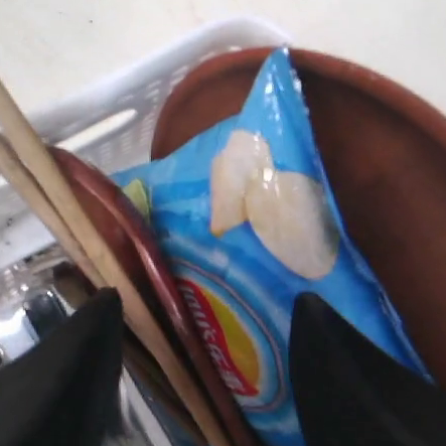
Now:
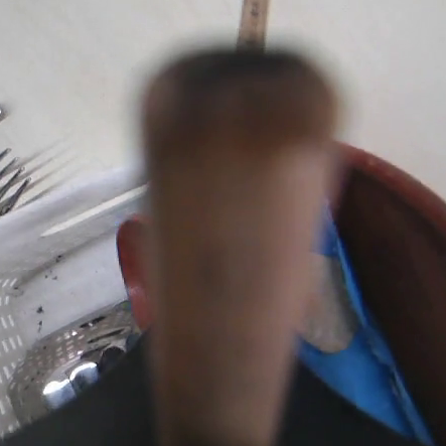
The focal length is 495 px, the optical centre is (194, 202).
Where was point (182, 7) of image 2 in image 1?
out of view
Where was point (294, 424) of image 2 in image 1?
on the gripper
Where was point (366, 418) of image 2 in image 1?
on the gripper
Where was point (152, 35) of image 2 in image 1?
out of view
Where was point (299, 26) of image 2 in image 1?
out of view
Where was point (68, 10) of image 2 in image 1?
out of view
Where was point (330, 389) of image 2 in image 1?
on the gripper
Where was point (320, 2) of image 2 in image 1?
out of view
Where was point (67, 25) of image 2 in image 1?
out of view
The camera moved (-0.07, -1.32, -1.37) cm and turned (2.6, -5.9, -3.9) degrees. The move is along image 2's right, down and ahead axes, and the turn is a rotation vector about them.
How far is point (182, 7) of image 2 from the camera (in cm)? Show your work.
In image 1: out of view, so can't triangulate
Depth by eye ≈ 24.8 cm
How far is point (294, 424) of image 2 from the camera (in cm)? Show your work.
In image 1: it moves with the camera, so can't triangulate
Depth by eye ≈ 6.4 cm
